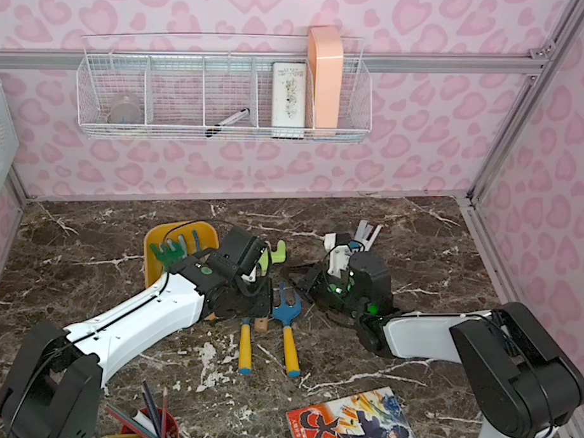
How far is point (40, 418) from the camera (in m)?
0.479
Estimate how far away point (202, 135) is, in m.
0.927
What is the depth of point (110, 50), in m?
0.958
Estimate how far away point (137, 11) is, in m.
0.916
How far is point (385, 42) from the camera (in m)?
0.970
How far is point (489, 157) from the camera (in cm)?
116.7
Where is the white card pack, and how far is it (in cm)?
(288, 80), 93.8 cm
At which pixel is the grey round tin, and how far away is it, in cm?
(123, 112), 98.7 cm
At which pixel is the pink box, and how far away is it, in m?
(325, 43), 0.838 m
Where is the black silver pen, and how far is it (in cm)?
(211, 131), 92.3 cm
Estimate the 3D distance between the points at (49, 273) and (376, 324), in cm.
72.9
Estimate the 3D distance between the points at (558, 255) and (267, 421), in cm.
69.7
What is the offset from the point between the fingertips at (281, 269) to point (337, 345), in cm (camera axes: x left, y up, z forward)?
-11.6, -15.7, 2.9
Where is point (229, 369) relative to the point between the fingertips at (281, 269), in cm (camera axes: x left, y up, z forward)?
10.3, -19.7, -0.3
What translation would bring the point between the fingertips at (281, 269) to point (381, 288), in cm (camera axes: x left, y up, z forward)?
-13.6, -1.8, -18.5
